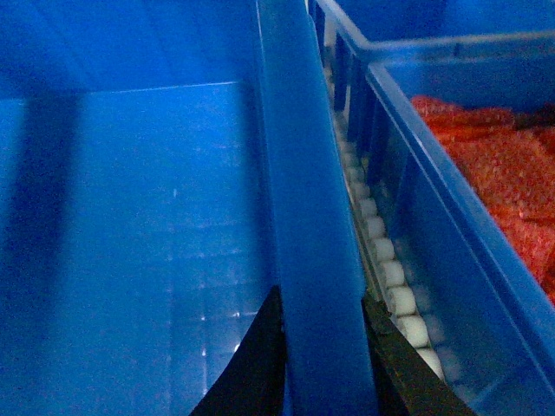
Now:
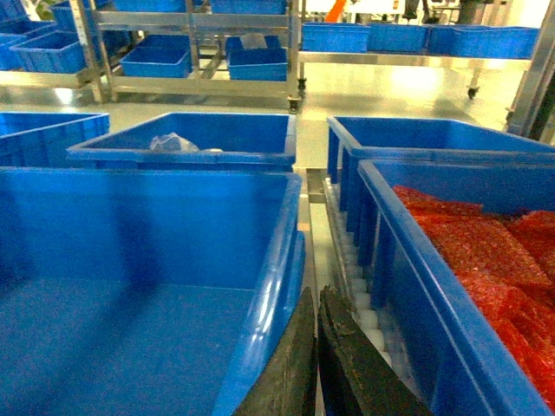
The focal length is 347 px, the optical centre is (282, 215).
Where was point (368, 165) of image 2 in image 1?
[379, 71]
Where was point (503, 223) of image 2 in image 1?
[534, 132]
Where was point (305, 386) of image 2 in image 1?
on the gripper
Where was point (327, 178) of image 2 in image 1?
hidden
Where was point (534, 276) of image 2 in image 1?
out of view
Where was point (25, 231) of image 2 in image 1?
out of view
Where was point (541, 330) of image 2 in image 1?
out of view
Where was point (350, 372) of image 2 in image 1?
on the gripper
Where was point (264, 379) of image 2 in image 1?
on the gripper
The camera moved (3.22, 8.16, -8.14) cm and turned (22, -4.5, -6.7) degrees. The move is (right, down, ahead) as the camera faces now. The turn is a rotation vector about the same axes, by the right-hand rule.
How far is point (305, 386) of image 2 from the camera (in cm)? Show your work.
Match in image 1: it moves with the camera, so can't triangulate
Depth ≈ 6.4 cm
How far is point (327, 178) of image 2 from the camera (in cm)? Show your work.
Match in image 1: hidden, so can't triangulate
Depth ≈ 100.7 cm
